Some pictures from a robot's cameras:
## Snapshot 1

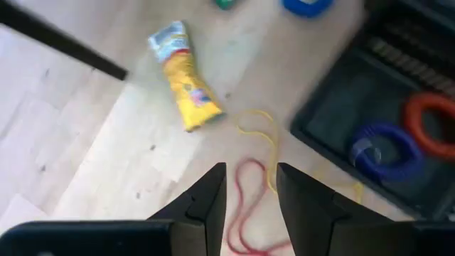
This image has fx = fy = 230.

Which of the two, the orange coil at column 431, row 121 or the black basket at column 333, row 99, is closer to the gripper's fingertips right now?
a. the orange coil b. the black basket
b
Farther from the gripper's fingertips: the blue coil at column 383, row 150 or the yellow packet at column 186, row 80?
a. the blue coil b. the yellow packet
a
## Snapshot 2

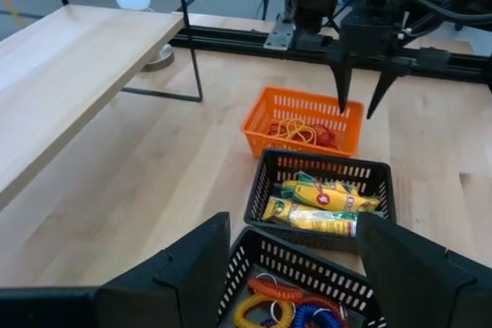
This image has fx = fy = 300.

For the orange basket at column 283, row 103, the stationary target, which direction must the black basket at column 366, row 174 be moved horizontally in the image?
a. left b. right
a
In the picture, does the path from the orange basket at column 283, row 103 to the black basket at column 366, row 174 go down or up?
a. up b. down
b
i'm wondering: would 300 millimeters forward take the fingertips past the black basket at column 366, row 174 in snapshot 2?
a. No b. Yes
b
